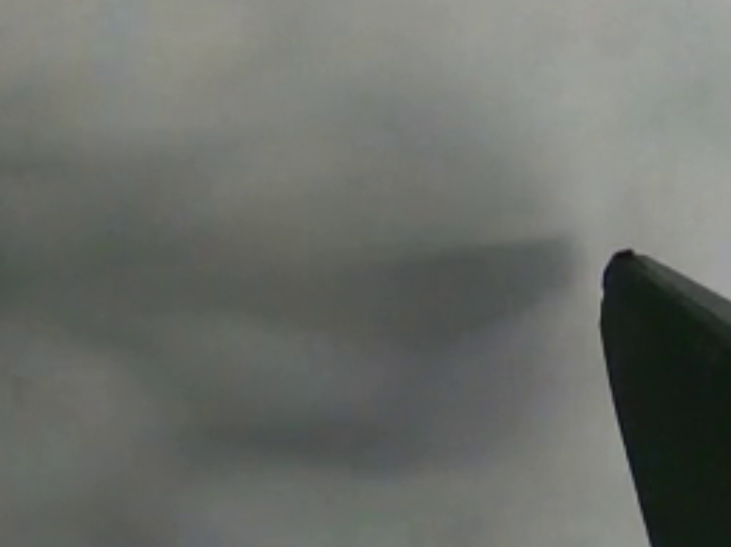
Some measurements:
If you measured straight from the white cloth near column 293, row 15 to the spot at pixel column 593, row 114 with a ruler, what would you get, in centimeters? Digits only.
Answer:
4.9
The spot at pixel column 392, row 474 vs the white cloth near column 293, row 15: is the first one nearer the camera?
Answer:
No.
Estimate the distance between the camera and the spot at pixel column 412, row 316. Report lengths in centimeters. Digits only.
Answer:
16.5
